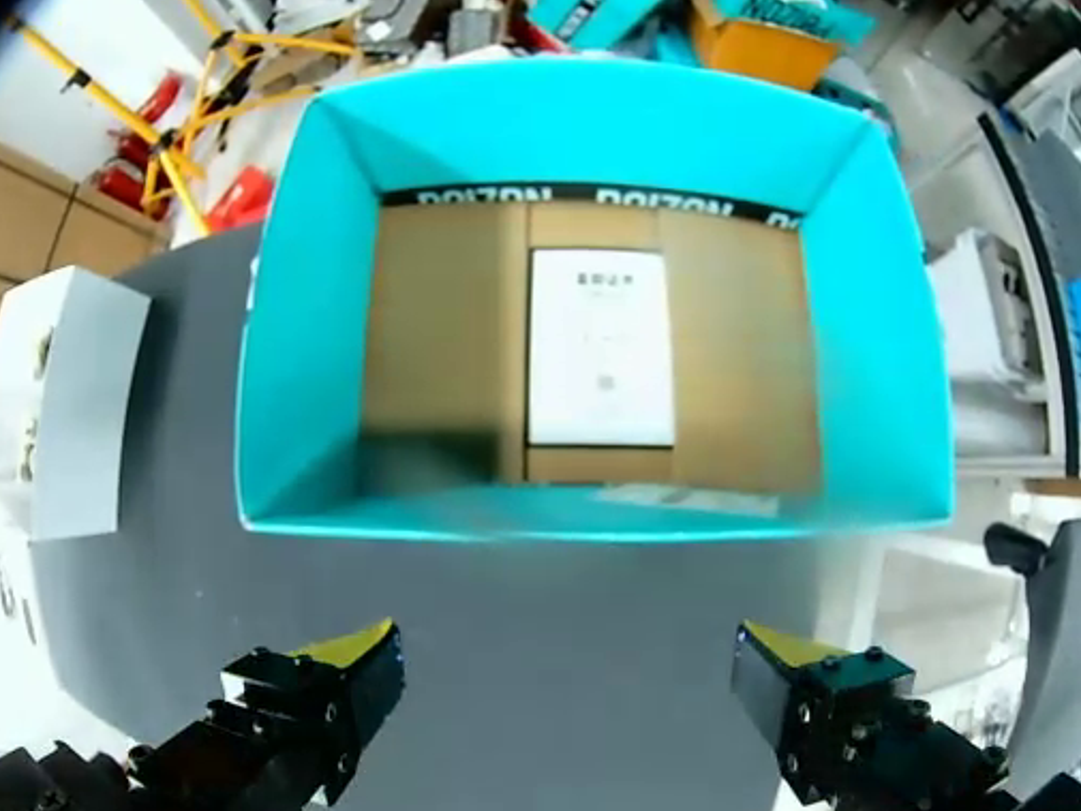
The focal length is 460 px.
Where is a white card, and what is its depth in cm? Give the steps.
Position in the image: (598, 347)
Edge pixels: (529, 347), (671, 347)
Size in pixels = 671 - 529 = 142 px
True size: about 11.2 cm
Distance from the camera = focal length * true size / size in pixels = 460 * 11.2 / 142 = 36.3 cm
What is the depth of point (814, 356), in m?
0.344
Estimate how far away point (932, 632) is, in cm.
35.9
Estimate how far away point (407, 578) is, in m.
0.348
